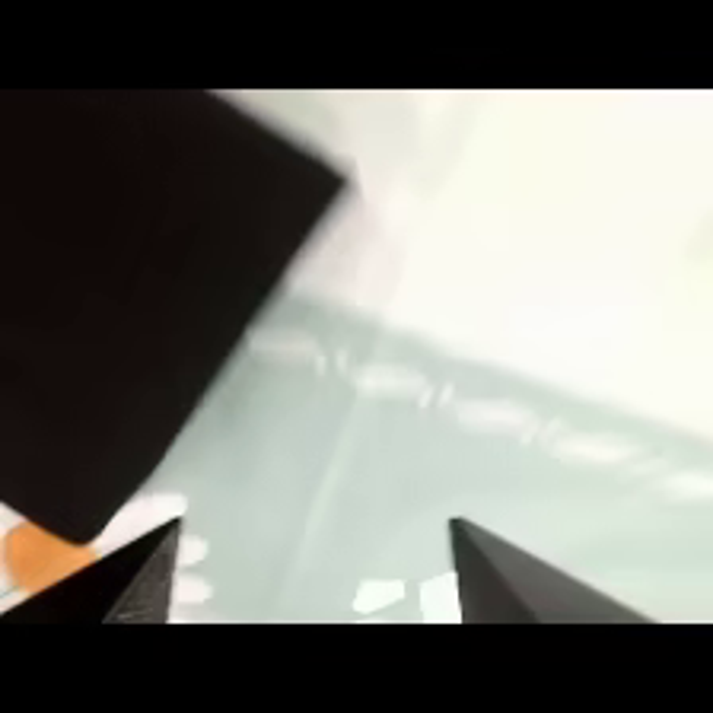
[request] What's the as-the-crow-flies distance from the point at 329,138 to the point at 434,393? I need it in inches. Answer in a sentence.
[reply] Going straight from the point at 329,138 to the point at 434,393 covers 3.5 in.
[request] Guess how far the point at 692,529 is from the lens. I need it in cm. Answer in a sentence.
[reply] From where the picture was taken, the point at 692,529 is about 25.6 cm away.
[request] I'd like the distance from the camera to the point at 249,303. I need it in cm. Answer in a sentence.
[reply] The estimated depth of the point at 249,303 from the camera is 24.1 cm.
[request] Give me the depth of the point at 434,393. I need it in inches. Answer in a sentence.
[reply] The camera is separated from the point at 434,393 by 9.7 in.
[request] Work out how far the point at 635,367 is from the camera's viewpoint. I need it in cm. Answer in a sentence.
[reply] From the viewpoint of this photo, the point at 635,367 is 23.6 cm away.
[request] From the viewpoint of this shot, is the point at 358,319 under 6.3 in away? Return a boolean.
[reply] false
